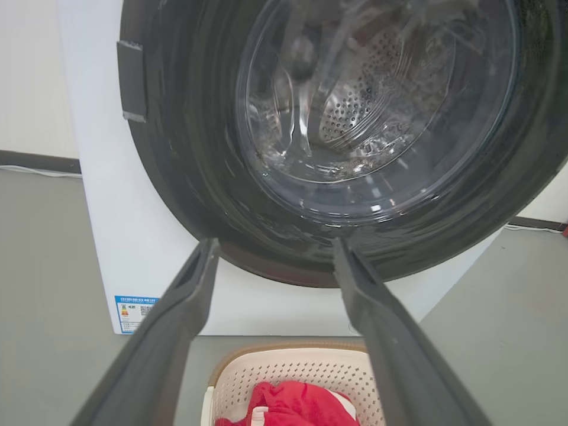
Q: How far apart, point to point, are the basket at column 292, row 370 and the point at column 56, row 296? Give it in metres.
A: roughly 0.490 m
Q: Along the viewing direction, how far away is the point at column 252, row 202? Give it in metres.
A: roughly 0.367 m
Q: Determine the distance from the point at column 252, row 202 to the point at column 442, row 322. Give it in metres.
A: roughly 0.689 m
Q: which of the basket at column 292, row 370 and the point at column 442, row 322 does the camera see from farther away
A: the point at column 442, row 322
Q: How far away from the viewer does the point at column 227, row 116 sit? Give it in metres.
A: roughly 0.314 m
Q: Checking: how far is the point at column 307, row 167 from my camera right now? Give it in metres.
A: roughly 0.386 m
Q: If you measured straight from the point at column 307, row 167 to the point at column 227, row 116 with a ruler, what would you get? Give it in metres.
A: roughly 0.124 m
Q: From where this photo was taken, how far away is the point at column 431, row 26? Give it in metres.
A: roughly 0.309 m
